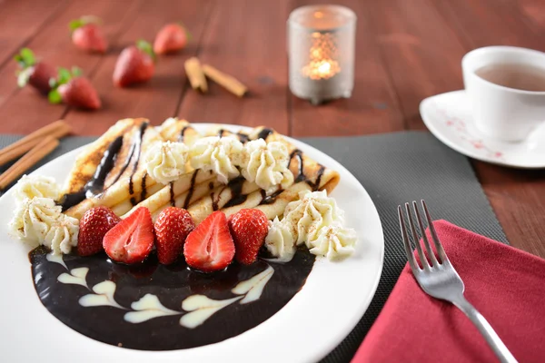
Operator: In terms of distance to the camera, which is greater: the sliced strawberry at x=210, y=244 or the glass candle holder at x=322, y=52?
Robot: The farther one is the glass candle holder.
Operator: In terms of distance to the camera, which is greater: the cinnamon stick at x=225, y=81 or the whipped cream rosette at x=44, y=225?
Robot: The farther one is the cinnamon stick.
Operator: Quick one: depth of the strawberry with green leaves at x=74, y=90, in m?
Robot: Roughly 0.634 m from the viewpoint.
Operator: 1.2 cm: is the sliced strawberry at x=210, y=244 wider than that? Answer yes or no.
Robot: yes
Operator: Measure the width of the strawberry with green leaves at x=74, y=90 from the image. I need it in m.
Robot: Close to 0.027 m.
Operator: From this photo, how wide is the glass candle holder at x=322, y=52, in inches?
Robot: Best guess: 2.1 in.
